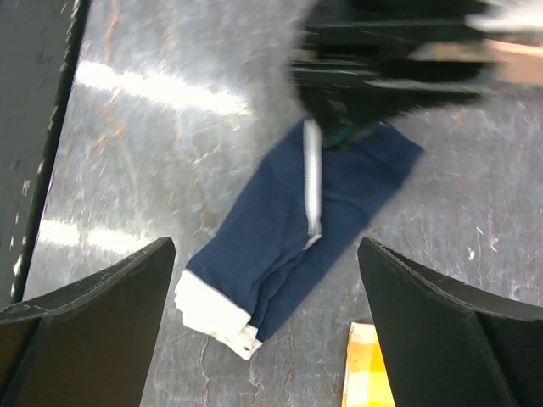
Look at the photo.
In this photo, the way the fabric located at (242, 286) must go, left or right, to reach the checkered cloth located at (366, 387) is right.
Considering only the image's vertical axis, the way the checkered cloth located at (366, 387) lies from the fabric located at (242, 286) is down.
